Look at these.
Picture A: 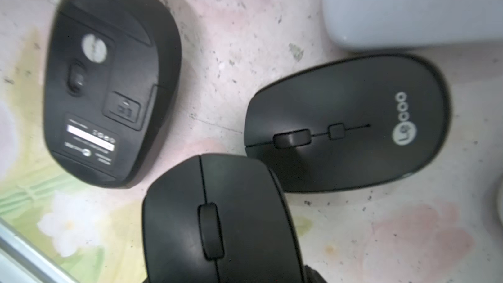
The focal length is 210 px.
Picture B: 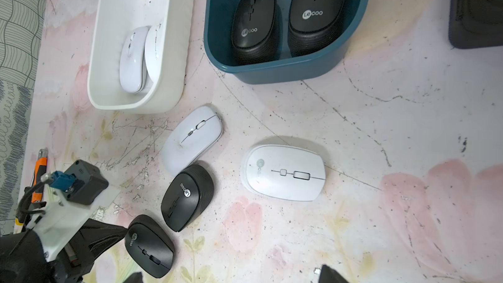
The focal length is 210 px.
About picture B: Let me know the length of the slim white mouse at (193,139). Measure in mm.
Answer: Around 108 millimeters long.
